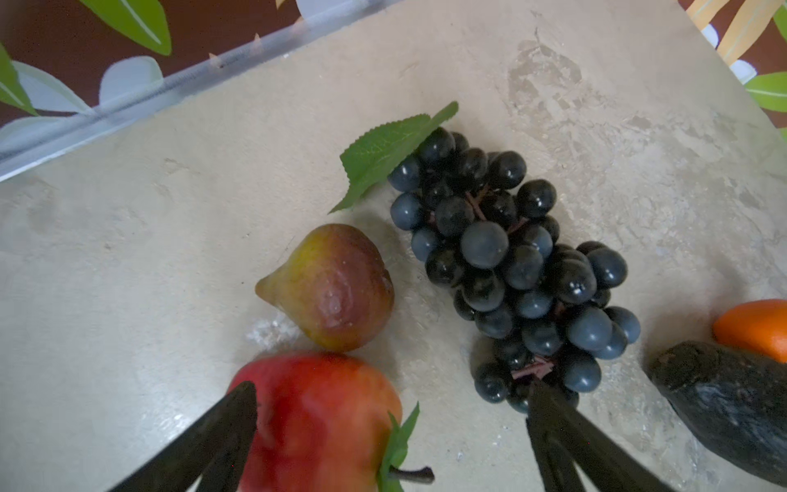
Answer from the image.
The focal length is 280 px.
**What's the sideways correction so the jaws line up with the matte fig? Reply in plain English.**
The side-to-side move that centers the gripper on the matte fig is 0.9 in left.

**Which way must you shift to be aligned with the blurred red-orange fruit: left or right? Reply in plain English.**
In this image, the blurred red-orange fruit sits on the gripper's left.

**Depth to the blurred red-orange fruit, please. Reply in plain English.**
The z-distance from the camera to the blurred red-orange fruit is 3.7 in.

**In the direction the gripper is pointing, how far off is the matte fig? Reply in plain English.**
Along the tool axis, the matte fig sits beyond the tool tip by 0.9 in.

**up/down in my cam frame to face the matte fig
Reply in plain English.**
Pointing the TCP at the matte fig means moving it in the image up.

